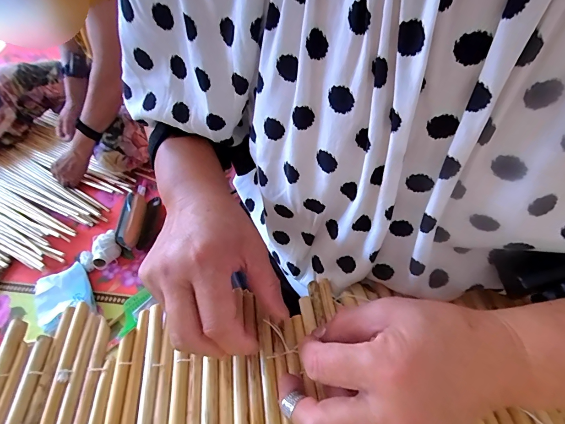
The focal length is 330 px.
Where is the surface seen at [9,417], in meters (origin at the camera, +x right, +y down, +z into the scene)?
(-0.166, 0.125, 0.203)

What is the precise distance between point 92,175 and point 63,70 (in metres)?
0.436

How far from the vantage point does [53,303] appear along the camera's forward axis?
72.0 cm

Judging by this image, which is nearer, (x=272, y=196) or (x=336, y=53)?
(x=336, y=53)

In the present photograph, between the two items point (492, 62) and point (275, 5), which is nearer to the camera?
point (492, 62)

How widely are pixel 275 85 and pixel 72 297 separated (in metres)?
0.721

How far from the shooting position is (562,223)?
0.202 m

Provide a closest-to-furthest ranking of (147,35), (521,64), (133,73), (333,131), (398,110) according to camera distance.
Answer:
1. (521,64)
2. (398,110)
3. (333,131)
4. (147,35)
5. (133,73)

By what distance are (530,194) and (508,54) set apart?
8.5 cm

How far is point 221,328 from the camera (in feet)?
0.666

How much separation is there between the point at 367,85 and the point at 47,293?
818 mm

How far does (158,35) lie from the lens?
24.8 cm

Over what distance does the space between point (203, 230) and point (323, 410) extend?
5.04 inches

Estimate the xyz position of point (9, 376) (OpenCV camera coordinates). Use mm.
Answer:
(-178, 107, 218)

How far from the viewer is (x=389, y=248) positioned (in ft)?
0.859

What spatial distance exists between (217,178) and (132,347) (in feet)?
0.468

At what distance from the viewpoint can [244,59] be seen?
0.729 feet

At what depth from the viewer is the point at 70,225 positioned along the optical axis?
884 mm

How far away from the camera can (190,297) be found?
20.9 cm

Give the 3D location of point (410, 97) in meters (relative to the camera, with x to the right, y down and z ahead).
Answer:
(0.067, -0.060, 0.175)

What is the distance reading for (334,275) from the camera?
28.7cm

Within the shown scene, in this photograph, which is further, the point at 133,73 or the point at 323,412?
the point at 133,73

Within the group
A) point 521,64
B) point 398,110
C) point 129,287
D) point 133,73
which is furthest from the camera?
point 129,287
